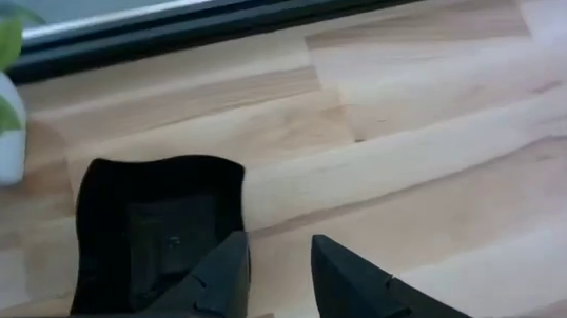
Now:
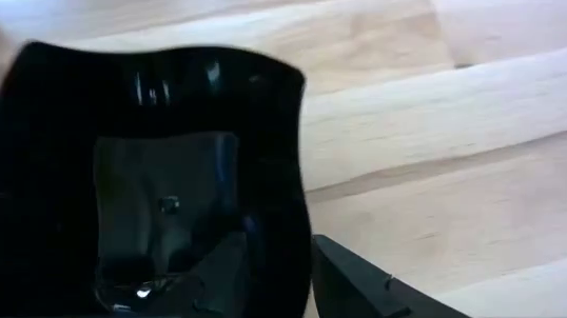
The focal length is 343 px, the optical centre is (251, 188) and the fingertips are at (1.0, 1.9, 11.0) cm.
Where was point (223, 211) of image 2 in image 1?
[208, 243]
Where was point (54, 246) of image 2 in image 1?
[109, 272]
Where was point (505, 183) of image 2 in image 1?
[386, 218]
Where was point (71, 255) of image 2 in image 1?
[118, 276]
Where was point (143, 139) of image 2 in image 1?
[156, 203]
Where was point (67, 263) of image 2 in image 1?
[117, 281]
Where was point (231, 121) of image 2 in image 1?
[207, 188]
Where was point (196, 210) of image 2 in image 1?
[191, 244]
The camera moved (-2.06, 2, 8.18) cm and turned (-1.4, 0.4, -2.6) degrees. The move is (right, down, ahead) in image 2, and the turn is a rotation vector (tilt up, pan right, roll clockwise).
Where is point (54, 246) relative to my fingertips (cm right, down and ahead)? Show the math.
In image 1: (109, 272)
Lens distortion: small
With the camera's turn undone = (109, 272) rotated by (1.4, -0.4, 2.6) degrees = (103, 257)
Disparity in x = 103 - 54 = 49 px
Pixels from centre = 103 - 251 = -148 px
Depth = (focal length × move right - pixels from centre × move ahead) / disparity = (343 × (-2.06) - (-148) × 8.18) / 49 = (-706.58 - (-1210.64)) / 49 = 504.06 / 49 = 10.3 cm
Right of the camera = (x - centre x) × depth / focal length = (54 - 251) × 10.3 / 343 = -5.9 cm
Down from the camera = (y - centre y) × depth / focal length = (246 - 188) × 10.3 / 343 = 1.7 cm
From the fingertips = (right, down, depth) - fingertips = (-5.9, 1.7, 10.3) - (1.0, 1.9, 11.0) = (-6.9, -0.2, -0.7) cm
Between the fingers? no
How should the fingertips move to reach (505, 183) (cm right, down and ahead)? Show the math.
In image 1: (386, 218)
Lens distortion: small
With the camera's turn undone = (386, 218) rotated by (1.4, -0.4, 2.6) degrees = (382, 216)
Disparity in x = 382 - 505 = -123 px
Pixels from centre = 382 - 251 = 131 px
Depth = (focal length × move right - pixels from centre × move ahead) / disparity = (343 × (-2.06) - 131 × 8.18) / (-123) = (-706.58 - 1071.58) / (-123) = -1778.16 / (-123) = 14.5 cm
Right of the camera ≈ 10.9 cm
Down from the camera ≈ -0.2 cm
From the fingertips = (right, down, depth) - fingertips = (10.9, -0.2, 14.5) - (1.0, 1.9, 11.0) = (9.9, -2.1, 3.5) cm
Between the fingers? no
